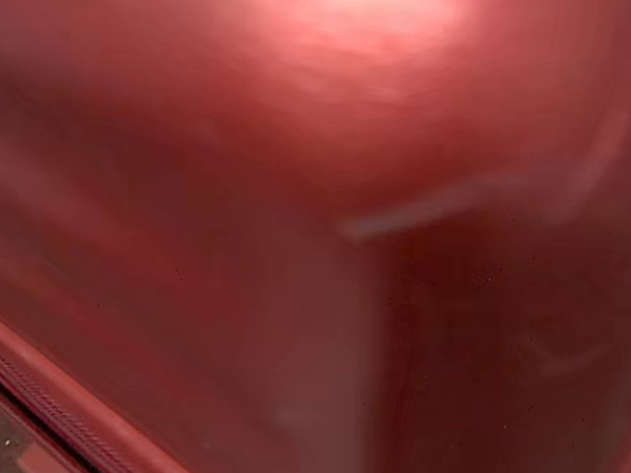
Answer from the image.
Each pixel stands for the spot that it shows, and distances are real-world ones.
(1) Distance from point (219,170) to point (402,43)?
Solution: Between point (402,43) and point (219,170), the distance is 0.019 metres.
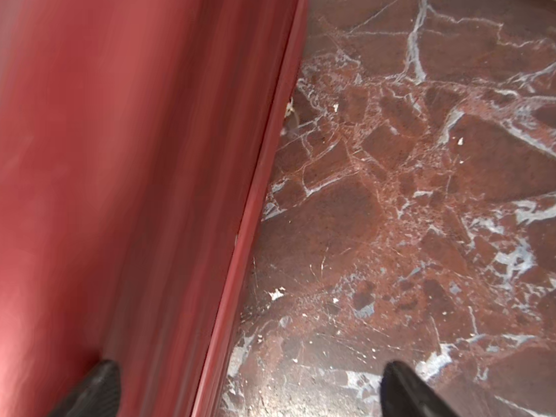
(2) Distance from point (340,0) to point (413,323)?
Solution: Between point (413,323) and point (340,0), the distance is 0.268 metres.
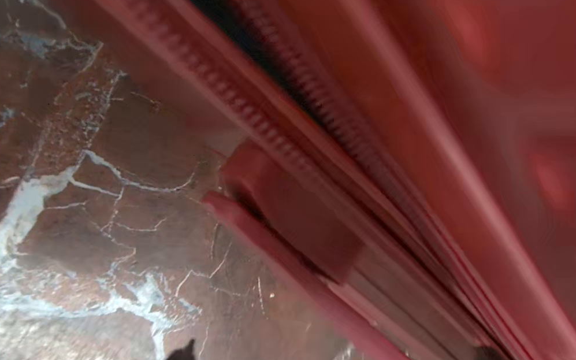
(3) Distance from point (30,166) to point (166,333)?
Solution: Between point (166,333) and point (30,166), the distance is 0.088 metres.
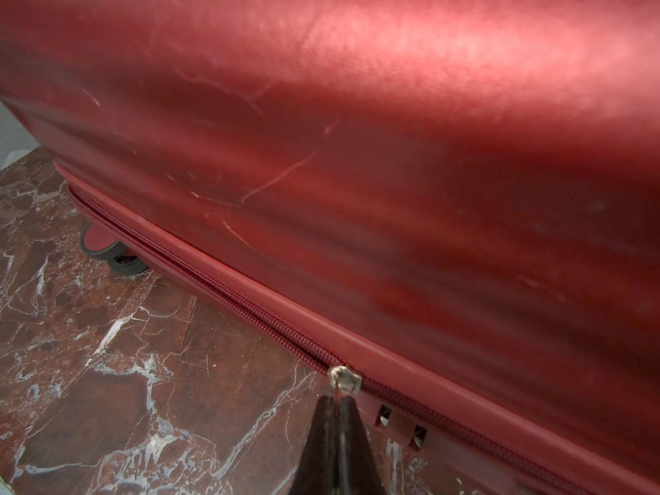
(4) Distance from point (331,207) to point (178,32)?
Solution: Between point (178,32) and point (331,207), the distance is 0.050 metres.
